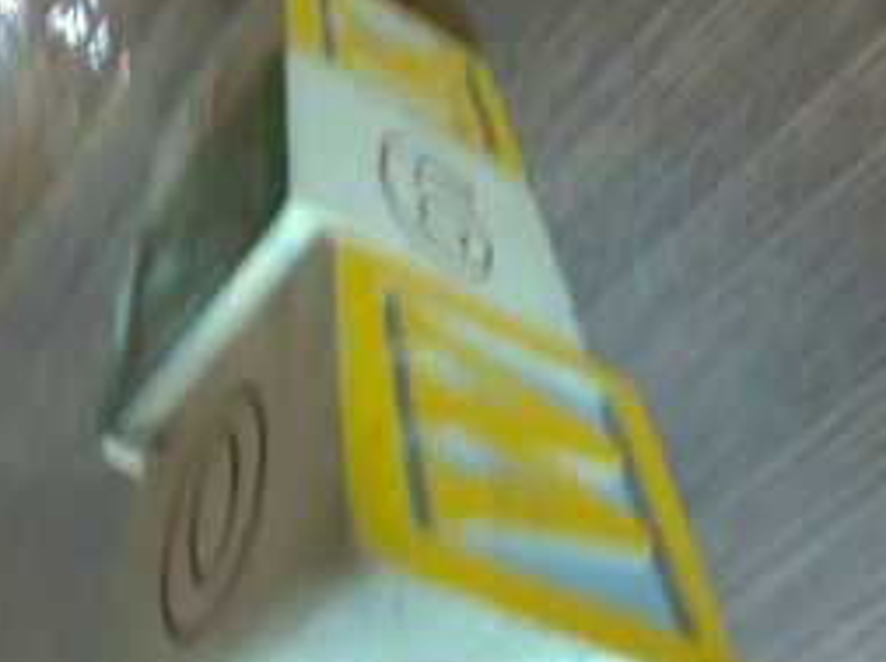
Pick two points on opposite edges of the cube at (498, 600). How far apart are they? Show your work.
Actual size: about 4.1 cm
Opposite edges: (138, 517), (725, 653)
Apparent size = sqrt((725 - 138)^2 + (653 - 517)^2) = 603 px
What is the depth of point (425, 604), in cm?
6.1
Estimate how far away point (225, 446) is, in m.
0.078
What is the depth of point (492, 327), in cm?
8.4
